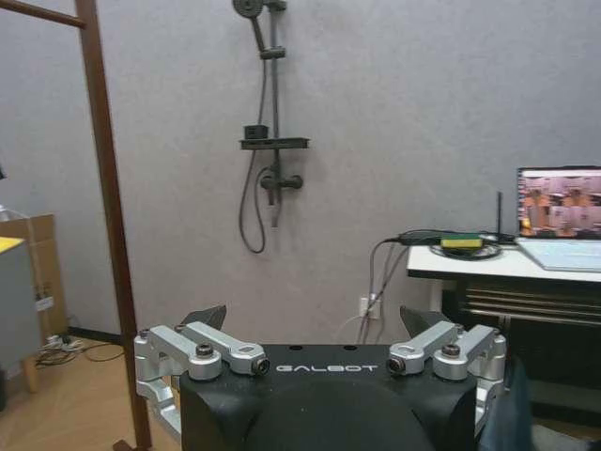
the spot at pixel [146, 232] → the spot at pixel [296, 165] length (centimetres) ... 90.1
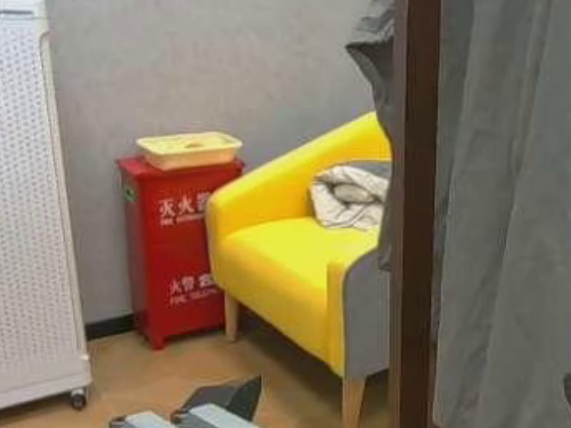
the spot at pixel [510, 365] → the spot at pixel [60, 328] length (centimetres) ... 151.7
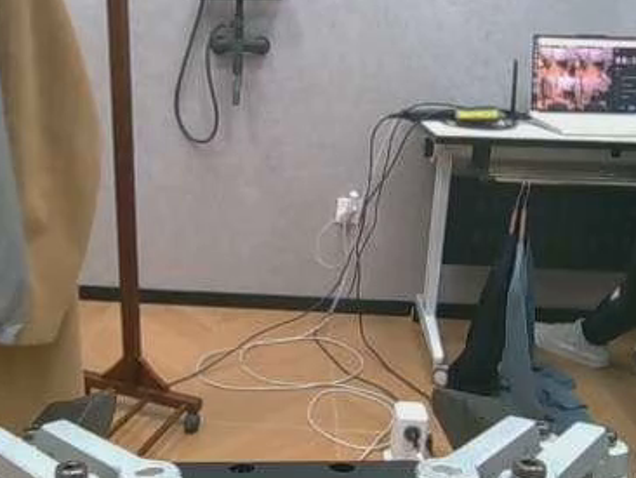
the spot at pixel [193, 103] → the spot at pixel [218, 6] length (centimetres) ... 32.6
